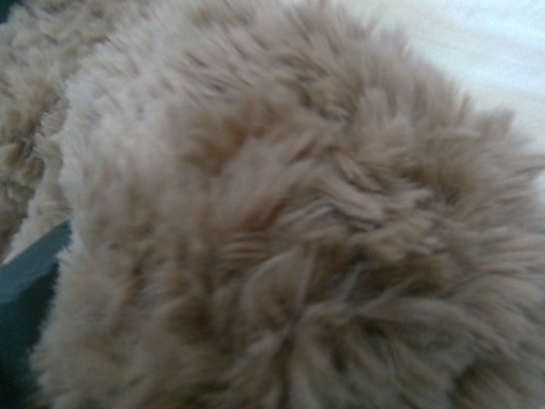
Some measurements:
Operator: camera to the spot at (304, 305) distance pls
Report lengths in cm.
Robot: 6.2
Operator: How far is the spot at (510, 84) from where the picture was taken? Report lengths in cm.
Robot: 16.3
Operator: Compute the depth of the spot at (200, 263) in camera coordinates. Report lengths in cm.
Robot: 6.1
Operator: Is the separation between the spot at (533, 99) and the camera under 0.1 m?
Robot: No
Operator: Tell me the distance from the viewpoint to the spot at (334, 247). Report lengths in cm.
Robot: 6.3
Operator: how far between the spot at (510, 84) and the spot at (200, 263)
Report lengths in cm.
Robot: 16.6
